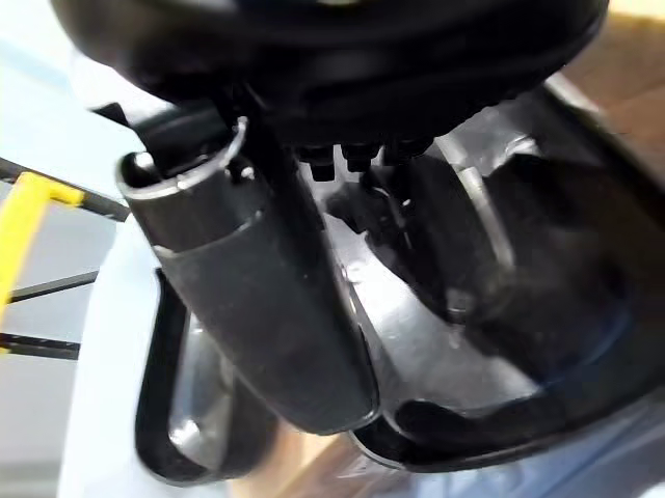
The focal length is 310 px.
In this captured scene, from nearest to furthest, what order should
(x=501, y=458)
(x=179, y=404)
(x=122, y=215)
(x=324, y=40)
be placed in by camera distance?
(x=324, y=40)
(x=501, y=458)
(x=179, y=404)
(x=122, y=215)

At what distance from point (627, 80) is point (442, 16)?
0.115 metres

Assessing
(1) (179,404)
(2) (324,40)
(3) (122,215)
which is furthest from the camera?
(3) (122,215)

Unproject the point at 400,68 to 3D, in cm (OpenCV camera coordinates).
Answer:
(1.1, -3.1, 5.1)

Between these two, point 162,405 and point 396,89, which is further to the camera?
point 162,405

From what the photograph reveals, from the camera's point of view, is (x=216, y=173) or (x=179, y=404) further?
(x=179, y=404)

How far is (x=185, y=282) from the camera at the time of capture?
59 mm

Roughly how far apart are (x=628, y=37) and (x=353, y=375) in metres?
0.142

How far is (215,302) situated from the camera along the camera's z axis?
0.061 meters

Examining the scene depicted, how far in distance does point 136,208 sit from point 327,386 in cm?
5.6

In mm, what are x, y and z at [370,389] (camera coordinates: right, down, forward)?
(11, 36, 85)

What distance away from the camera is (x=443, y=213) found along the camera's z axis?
0.457 ft

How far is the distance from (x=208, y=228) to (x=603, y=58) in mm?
149

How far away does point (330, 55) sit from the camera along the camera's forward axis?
4.8cm

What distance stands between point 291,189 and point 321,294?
23 mm

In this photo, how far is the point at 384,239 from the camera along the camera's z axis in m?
0.154

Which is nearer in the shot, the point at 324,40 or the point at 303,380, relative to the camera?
the point at 324,40

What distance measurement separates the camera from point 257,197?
5.4 centimetres

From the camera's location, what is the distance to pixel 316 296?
65 mm

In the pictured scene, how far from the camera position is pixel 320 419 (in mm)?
83

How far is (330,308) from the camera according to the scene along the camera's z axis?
68 mm

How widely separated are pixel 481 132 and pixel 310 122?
11.0cm

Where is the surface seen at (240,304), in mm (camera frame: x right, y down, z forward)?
(-18, 9, 62)
